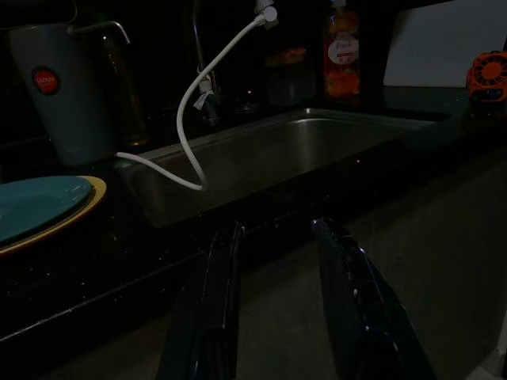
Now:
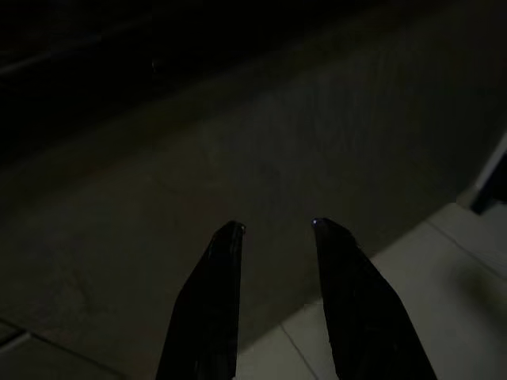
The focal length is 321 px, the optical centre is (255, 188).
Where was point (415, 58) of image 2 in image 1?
[399, 249]
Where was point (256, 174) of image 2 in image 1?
[263, 360]
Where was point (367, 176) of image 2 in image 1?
hidden
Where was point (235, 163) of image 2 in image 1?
[245, 351]
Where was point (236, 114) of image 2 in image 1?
[247, 310]
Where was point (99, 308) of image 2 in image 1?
out of view
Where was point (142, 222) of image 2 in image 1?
out of view
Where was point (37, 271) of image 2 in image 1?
out of view
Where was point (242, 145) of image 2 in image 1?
[251, 335]
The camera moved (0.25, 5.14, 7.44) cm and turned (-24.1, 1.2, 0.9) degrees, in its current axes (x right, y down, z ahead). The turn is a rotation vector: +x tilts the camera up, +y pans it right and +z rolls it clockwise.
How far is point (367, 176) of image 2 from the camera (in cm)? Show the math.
In image 1: hidden, so can't triangulate
Depth ~ 55.0 cm
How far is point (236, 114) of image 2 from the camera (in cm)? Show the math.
In image 1: (247, 310)
Lens distortion: small
With the camera's turn undone = (247, 310) rotated by (24.1, -1.2, -0.9) degrees = (242, 170)
Shift in y = 170 - 114 = 56 px
Pixels from centre = 170 - 188 = -18 px
Depth = (focal length * move down - pixels from centre * move ahead) / shift = (321 * 5.14 - (-18) * 7.44) / 56 = (1649.94 - (-133.92)) / 56 = 1783.86 / 56 = 31.9 cm
